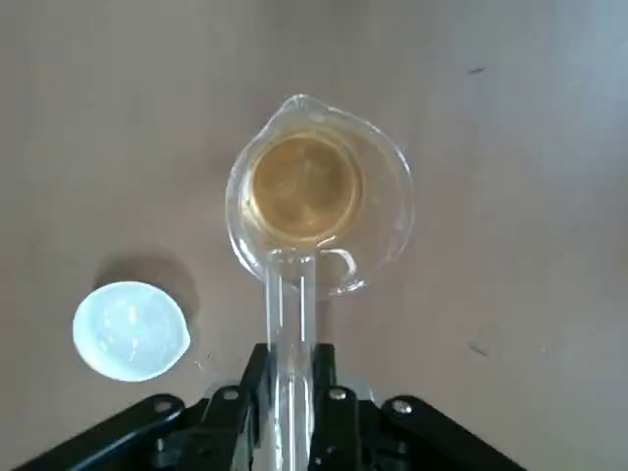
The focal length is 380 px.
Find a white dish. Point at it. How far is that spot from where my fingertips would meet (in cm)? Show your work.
Where the fingertips would meet: at (295, 364), depth ≈ 15.6 cm
White dish: at (130, 329), depth ≈ 23.6 cm
Forward = object depth - fingertip depth = 23.6 - 15.6 = 8.0 cm
Right of the fingertips ≈ -10.7 cm
Down from the fingertips ≈ 0.4 cm
Straight-line distance = √(forward² + right² + down²) = √(8.0² + (-10.7)² + 0.4²) = 13.4 cm
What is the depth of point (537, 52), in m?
0.250
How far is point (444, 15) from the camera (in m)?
0.236
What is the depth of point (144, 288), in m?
0.230
